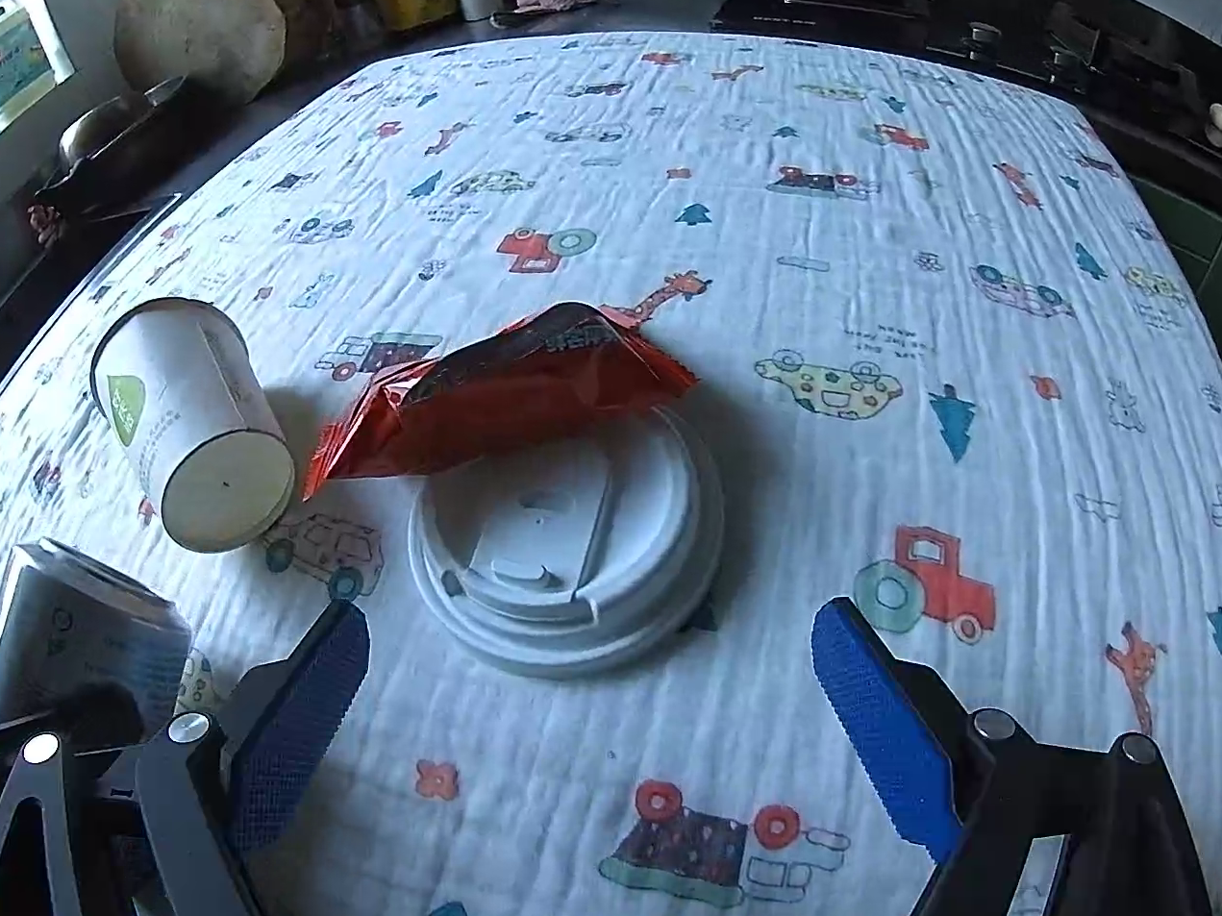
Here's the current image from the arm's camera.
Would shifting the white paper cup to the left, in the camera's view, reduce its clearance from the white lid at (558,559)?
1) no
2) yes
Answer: 1
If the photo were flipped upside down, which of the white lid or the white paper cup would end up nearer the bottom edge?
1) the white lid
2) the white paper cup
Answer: 2
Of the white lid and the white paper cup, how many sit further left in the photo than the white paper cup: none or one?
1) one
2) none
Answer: 2
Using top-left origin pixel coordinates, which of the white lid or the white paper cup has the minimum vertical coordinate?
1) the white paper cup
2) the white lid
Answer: 1
